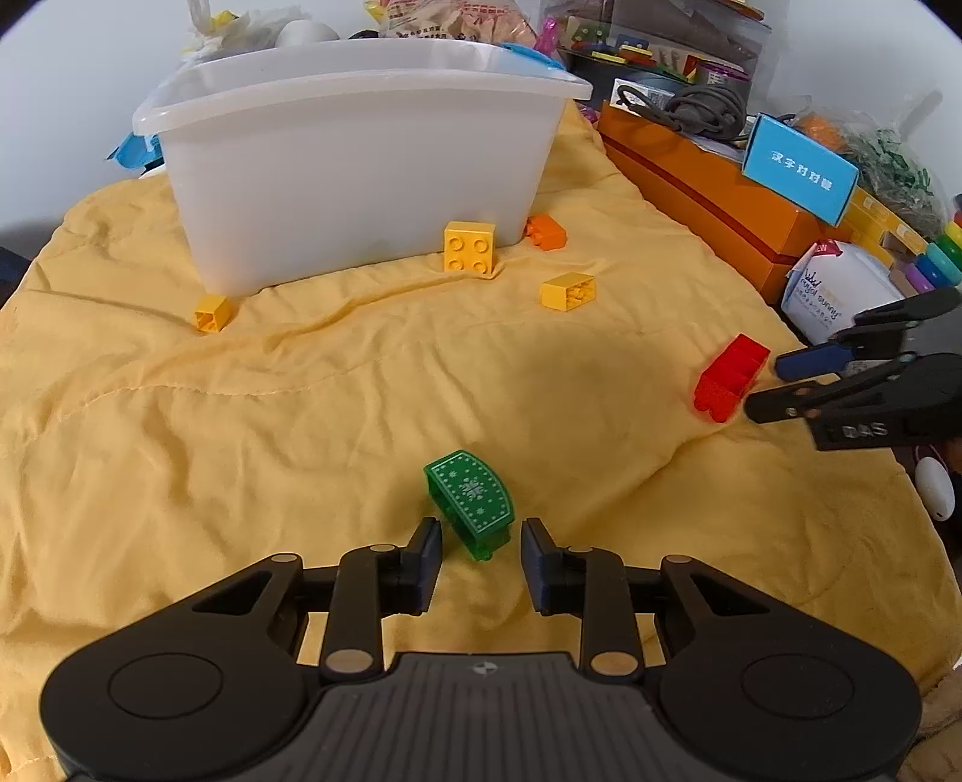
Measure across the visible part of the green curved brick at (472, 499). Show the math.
Actual size ~ 4.0 cm
Edges: (443, 457), (504, 544)
Size in pixels = sqrt((504 - 443)**2 + (544 - 457)**2) = 106 px
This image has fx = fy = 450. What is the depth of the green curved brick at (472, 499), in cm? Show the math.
Depth = focal length * actual size / size in pixels = 450 * 4.0 / 106 = 17.0 cm
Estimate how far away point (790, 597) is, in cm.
15.9
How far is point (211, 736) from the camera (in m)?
0.039
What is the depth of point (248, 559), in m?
0.151
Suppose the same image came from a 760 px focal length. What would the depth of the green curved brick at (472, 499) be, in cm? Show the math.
Depth = focal length * actual size / size in pixels = 760 * 4.0 / 106 = 28.7 cm
